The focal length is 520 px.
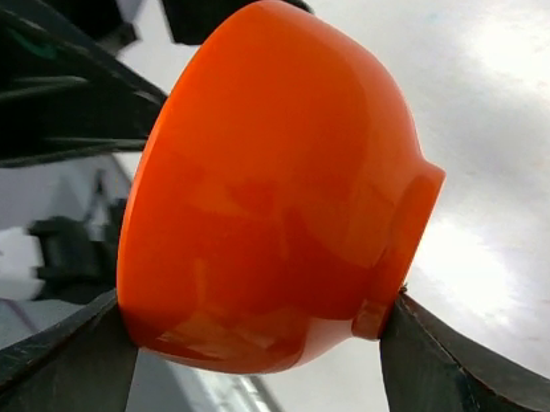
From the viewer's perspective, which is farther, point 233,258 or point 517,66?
point 517,66

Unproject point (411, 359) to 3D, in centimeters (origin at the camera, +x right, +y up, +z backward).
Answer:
(2.9, -3.3, -11.0)

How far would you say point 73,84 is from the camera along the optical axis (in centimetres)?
16.0

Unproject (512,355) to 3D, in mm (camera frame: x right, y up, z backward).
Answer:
(164, -103, -352)

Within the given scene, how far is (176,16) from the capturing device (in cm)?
24.6

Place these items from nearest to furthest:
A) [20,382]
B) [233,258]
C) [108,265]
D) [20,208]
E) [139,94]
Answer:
[20,382] → [233,258] → [139,94] → [108,265] → [20,208]

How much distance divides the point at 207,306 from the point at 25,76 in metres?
0.102

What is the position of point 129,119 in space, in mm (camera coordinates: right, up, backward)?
(-45, 26, -162)

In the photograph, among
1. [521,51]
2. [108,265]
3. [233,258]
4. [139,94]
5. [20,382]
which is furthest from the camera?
[108,265]

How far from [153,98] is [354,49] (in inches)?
2.38

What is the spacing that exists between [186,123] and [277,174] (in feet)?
0.073

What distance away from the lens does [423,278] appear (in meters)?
0.401

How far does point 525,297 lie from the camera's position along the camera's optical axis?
0.349 meters

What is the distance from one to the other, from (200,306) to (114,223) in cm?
60.0

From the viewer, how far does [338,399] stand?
1.463ft

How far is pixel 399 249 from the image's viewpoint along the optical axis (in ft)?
0.413

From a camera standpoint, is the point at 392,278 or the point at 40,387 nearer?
the point at 40,387

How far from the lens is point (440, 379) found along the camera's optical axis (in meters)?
0.091

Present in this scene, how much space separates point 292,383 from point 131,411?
28.0cm

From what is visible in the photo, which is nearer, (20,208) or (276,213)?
(276,213)

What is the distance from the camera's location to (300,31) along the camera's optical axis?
0.429 ft

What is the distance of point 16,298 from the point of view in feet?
1.679

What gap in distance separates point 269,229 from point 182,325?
0.101 ft
